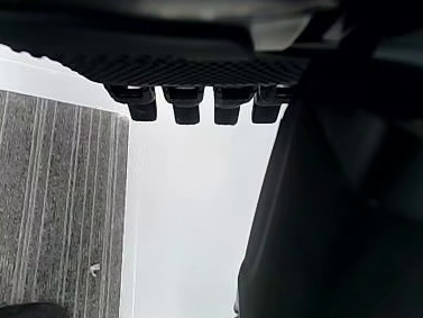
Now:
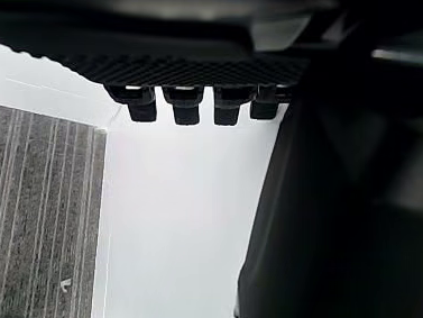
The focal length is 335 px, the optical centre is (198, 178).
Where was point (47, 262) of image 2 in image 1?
[77, 247]
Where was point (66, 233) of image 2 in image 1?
[94, 219]
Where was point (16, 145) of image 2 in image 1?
[42, 134]
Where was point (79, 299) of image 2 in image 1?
[108, 283]
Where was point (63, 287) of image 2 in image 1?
[92, 271]
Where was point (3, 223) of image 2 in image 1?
[34, 210]
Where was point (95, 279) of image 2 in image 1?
[123, 263]
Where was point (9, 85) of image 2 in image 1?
[34, 74]
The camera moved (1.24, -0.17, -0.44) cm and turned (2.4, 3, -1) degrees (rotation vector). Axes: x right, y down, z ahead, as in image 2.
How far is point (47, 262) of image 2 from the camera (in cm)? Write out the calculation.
Same point in image 1: (77, 247)
Lens distortion: small
Corrected for the turn = (77, 247) rotated by (-2.4, -3, 1) degrees = (54, 261)
Disparity in x = 54 - 47 = 7 px, too small to triangulate
Estimated depth ~ 58.7 cm
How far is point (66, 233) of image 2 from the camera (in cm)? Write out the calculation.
Same point in image 1: (94, 219)
Lens distortion: small
Corrected for the turn = (94, 219) rotated by (-2.4, -3, 1) degrees = (73, 232)
Disparity in x = 73 - 66 = 7 px, too small to triangulate
Estimated depth ~ 61.6 cm
